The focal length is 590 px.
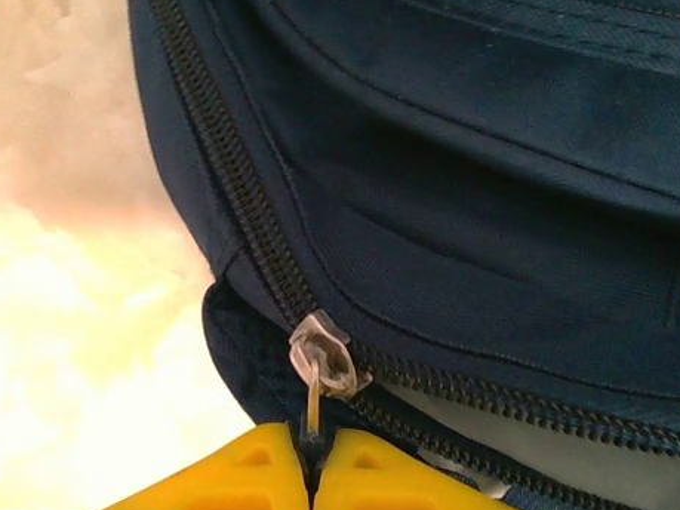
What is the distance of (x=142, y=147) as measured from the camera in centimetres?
17.9

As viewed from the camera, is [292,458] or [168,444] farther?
[168,444]

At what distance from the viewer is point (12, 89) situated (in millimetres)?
178

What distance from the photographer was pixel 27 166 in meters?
0.179

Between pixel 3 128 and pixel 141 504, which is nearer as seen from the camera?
pixel 141 504

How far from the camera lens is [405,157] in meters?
0.160

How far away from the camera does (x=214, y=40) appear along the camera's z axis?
128 millimetres

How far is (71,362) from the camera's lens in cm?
18.1

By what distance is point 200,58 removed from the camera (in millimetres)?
126

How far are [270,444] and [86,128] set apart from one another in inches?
5.34

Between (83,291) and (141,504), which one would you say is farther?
(83,291)

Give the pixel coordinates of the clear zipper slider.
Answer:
(328, 358)

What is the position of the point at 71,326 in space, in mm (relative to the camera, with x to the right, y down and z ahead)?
(-86, 23, 181)

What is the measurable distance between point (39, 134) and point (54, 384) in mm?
80

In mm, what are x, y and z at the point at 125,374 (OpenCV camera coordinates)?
(-68, 38, 182)

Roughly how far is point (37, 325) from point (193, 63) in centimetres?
10.7

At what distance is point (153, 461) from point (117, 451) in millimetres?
12

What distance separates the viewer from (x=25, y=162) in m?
0.179
